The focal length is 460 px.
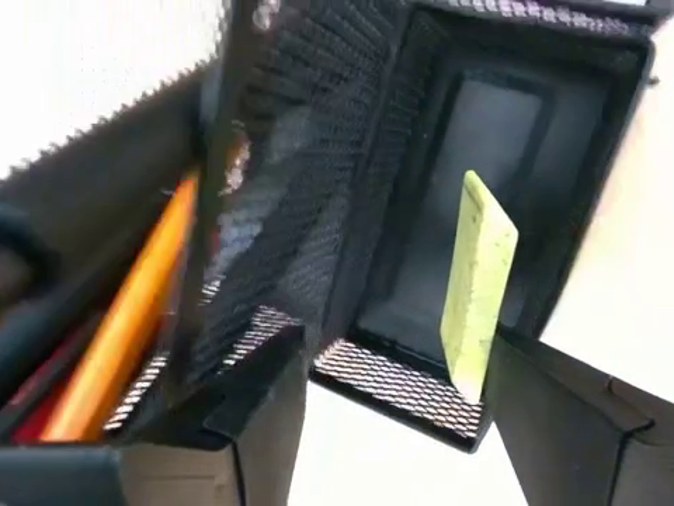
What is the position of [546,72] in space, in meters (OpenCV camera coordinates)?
(0.059, -0.050, 0.125)

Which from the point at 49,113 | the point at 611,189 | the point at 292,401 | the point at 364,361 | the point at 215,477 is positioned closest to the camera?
the point at 215,477

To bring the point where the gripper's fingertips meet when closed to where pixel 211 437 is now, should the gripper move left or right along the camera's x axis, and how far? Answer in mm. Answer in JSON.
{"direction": "left", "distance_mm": 29}

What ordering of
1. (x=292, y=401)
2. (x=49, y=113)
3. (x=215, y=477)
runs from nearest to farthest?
1. (x=215, y=477)
2. (x=292, y=401)
3. (x=49, y=113)

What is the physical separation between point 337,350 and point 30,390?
0.308 feet

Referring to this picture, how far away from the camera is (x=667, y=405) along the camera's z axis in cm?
6.3

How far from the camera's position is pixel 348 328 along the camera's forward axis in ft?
0.526

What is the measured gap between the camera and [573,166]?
0.127 m

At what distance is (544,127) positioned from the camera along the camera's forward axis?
0.128 metres

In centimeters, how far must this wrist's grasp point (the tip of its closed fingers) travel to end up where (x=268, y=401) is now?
4.4

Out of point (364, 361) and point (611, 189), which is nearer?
point (611, 189)

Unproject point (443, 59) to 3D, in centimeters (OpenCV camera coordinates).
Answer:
(3.2, -5.8, 13.5)

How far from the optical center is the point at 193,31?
0.547 ft

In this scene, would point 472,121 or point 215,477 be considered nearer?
point 215,477

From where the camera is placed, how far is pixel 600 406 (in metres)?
0.063

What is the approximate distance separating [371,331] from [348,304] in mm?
15

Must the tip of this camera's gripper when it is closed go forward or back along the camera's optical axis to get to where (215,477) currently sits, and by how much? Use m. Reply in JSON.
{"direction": "back", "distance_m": 0.057}

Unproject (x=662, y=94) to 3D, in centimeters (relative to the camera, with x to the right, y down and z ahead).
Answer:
(8.5, -4.1, 11.6)

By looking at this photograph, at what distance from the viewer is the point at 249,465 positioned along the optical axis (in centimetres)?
6.4

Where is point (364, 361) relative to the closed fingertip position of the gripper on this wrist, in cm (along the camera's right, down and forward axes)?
(-0.4, 1.6, 4.2)

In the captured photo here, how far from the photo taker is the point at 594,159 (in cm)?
12.4

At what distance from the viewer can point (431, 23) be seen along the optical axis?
0.431 feet

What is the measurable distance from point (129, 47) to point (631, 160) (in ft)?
0.590

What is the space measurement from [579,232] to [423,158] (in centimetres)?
5.1

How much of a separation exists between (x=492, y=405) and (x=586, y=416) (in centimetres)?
3.4

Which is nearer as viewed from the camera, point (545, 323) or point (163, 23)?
point (545, 323)

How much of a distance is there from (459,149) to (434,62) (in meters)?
0.027
